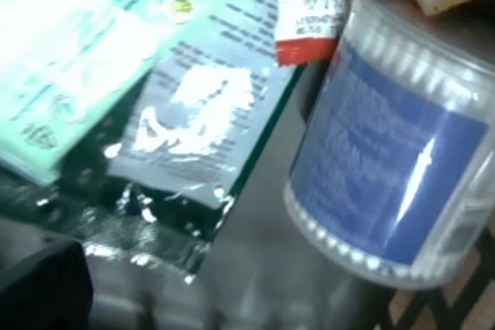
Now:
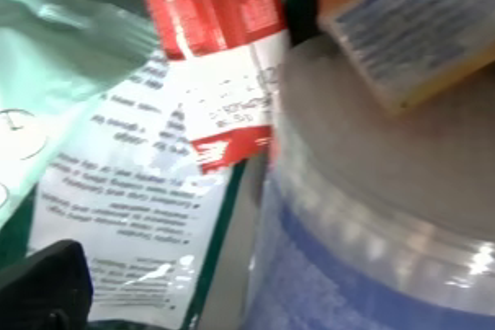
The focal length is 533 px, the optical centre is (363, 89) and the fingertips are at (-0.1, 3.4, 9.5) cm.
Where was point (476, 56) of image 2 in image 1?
out of view
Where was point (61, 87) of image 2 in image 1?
out of view
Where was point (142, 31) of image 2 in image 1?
out of view
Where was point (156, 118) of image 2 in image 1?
[252, 24]
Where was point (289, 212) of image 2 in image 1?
[360, 60]
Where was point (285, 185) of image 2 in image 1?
[358, 44]
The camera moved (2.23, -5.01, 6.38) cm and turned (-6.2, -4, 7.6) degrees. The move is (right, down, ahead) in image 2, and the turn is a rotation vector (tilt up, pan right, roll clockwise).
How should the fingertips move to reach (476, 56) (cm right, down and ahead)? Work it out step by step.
Match in image 1: out of view, so can't triangulate
Estimated depth ≈ 9.5 cm
Right of the camera = (x - centre x) * depth / focal length = (476 - 363) * 9.5 / 533 = 2.0 cm
Down from the camera = (y - centre y) * depth / focal length = (56 - 89) * 9.5 / 533 = -0.6 cm
From the fingertips = (right, down, depth) - fingertips = (2.0, -0.6, 9.5) - (-0.1, 3.4, 9.5) = (2.1, -4.0, 0.0) cm
Between the fingers? no
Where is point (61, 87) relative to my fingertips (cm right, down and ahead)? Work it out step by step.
Match in image 1: out of view, so can't triangulate
Estimated depth ≈ 11.6 cm
Right of the camera = (x - centre x) * depth / focal length = (61 - 363) * 11.6 / 533 = -6.6 cm
Down from the camera = (y - centre y) * depth / focal length = (87 - 89) * 11.6 / 533 = 0.0 cm
From the fingertips = (right, down, depth) - fingertips = (-6.6, 0.0, 11.6) - (-0.1, 3.4, 9.5) = (-6.5, -3.4, 2.1) cm
Between the fingers? no
